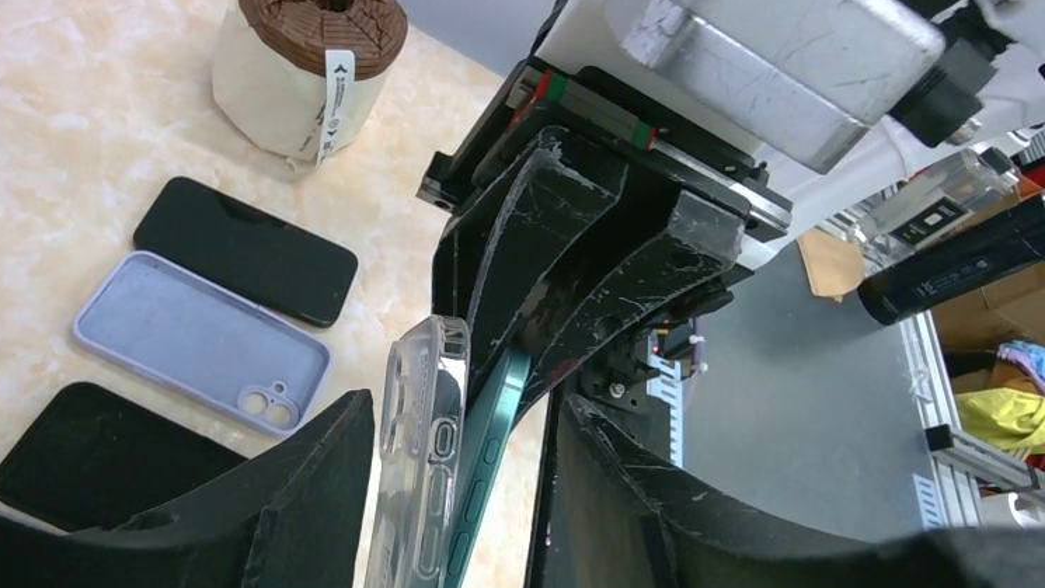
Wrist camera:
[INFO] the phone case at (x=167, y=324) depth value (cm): 39.2
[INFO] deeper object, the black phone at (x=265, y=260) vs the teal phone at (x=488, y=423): black phone
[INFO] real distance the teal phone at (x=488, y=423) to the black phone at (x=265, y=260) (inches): 12.1
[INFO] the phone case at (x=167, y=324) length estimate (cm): 15.2
